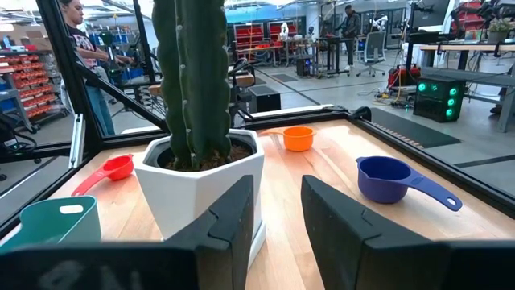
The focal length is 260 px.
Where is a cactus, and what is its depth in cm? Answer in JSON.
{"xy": [194, 59], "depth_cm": 22.7}
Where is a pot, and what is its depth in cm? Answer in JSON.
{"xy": [181, 193], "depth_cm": 23.8}
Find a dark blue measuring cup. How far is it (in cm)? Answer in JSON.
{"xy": [383, 190], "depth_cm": 37.5}
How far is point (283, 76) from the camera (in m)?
6.195
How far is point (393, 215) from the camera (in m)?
0.362
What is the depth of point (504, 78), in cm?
266.3
